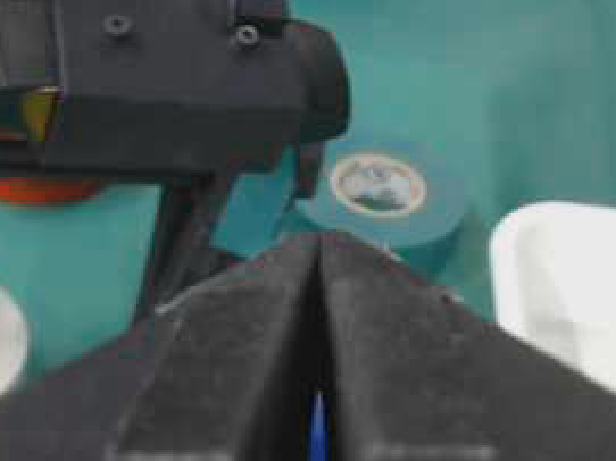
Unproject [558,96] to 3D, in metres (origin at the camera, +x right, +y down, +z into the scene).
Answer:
(0.115, -0.062, 0.678)

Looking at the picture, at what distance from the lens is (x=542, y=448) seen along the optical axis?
0.081 meters

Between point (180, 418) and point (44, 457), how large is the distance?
0.034 feet

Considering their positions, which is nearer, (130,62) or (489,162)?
(130,62)

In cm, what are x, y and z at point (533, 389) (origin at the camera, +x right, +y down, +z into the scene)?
(1.4, 1.0, 9.3)

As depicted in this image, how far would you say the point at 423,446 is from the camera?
0.080 meters

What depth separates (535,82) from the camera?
0.684 m

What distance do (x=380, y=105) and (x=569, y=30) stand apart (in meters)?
0.131

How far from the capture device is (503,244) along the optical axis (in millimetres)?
536

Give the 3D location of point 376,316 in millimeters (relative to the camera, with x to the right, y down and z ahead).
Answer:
(5, 7, 112)

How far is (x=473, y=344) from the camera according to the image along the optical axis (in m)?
0.104

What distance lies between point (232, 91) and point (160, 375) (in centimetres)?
28.1

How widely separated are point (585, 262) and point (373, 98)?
0.143 m

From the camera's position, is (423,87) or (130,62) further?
(423,87)

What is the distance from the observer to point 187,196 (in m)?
0.427

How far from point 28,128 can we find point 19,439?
0.283 m

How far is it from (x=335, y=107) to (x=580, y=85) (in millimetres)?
303

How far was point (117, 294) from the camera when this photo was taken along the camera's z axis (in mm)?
530

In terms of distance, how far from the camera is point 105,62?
357mm

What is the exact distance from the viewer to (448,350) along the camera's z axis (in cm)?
10.2
